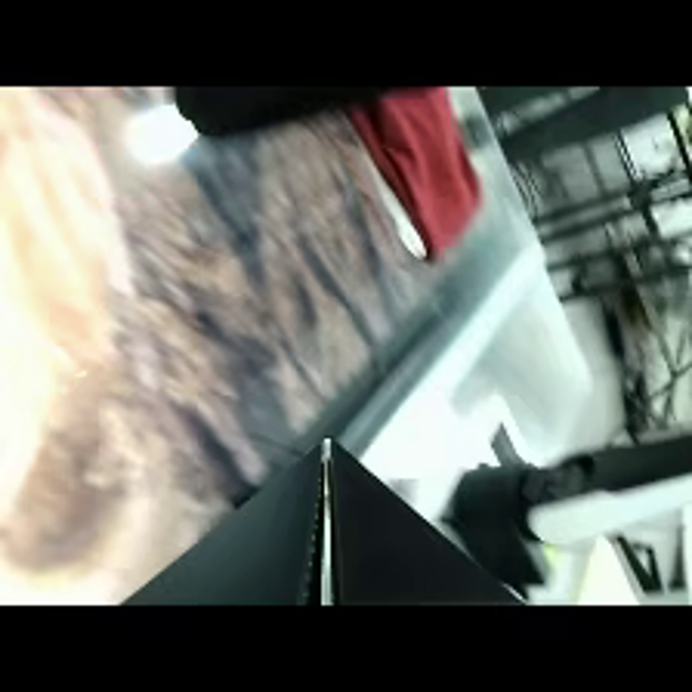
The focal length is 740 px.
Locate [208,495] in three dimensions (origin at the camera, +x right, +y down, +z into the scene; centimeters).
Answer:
(-9.1, 11.0, 59.1)

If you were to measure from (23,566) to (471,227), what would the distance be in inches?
30.14

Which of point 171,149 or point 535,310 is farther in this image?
point 535,310

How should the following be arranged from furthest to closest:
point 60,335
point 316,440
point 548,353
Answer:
point 548,353 → point 316,440 → point 60,335

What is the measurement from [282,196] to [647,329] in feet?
13.284

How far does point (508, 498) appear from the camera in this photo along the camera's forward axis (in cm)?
76.2

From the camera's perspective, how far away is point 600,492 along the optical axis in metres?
0.721

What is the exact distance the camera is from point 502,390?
1000 millimetres

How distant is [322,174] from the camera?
2.557 ft

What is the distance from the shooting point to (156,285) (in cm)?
58.0

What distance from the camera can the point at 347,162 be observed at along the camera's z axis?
816mm

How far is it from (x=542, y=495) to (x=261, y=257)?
0.367 m

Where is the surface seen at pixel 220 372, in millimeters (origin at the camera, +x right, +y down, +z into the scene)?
(-85, 12, 621)

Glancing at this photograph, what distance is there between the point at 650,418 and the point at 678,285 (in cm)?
87.4

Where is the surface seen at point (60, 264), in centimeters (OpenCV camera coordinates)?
(-18.1, -6.5, 51.3)

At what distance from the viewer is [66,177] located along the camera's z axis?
0.528 m

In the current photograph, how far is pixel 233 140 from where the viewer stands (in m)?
0.675

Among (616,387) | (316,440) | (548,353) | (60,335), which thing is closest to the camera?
(60,335)

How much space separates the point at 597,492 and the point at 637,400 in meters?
3.528

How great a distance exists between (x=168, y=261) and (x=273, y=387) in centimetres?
15.1

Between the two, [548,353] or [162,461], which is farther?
[548,353]

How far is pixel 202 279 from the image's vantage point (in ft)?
2.036

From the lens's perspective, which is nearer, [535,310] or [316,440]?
[316,440]
